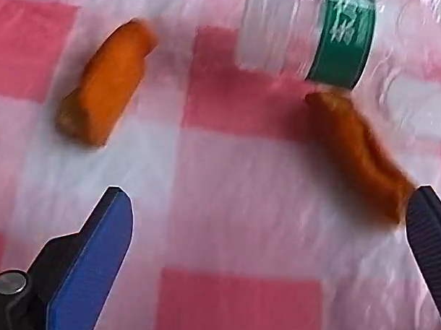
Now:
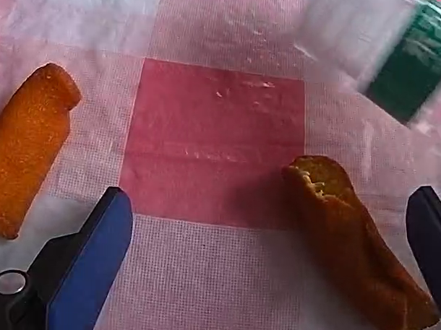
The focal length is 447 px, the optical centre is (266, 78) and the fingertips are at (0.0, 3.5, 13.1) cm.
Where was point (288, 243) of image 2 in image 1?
[311, 151]
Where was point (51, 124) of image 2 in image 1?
[133, 63]
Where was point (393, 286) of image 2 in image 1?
[391, 178]
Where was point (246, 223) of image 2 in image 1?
[279, 136]
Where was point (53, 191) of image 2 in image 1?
[133, 113]
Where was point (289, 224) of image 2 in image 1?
[310, 138]
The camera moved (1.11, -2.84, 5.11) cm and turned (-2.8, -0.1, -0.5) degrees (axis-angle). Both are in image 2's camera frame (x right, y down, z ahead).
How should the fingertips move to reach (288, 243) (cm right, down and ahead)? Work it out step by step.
Match in image 1: (311, 151)
Lens distortion: small
Corrected for the turn = (311, 151) rotated by (2.8, 0.1, 0.5) degrees = (311, 129)
Shift in y = 129 - 243 = -114 px
Pixels from centre = 129 - 78 = 51 px
Depth = (focal length · move down - pixels from centre · move ahead) / shift = (447 · (-2.84) - 51 · 5.11) / (-114) = (-1269.48 - 260.61) / (-114) = -1530.09 / (-114) = 13.4 cm
Right of the camera ≈ 0.7 cm
Down from the camera ≈ 5.2 cm
Offset = (right, down, depth) - fingertips = (0.7, 5.2, 13.4) - (0.0, 3.5, 13.1) = (0.7, 1.7, 0.3) cm
Between the fingers? maybe
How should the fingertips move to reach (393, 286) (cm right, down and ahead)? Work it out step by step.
Match in image 1: (391, 178)
Lens distortion: too large to triangulate
Estimated depth ≈ 11.2 cm
Right of the camera ≈ 3.6 cm
Down from the camera ≈ 5.8 cm
Offset = (right, down, depth) - fingertips = (3.6, 5.8, 11.2) - (0.0, 3.5, 13.1) = (3.6, 2.3, -1.9) cm
Between the fingers? maybe
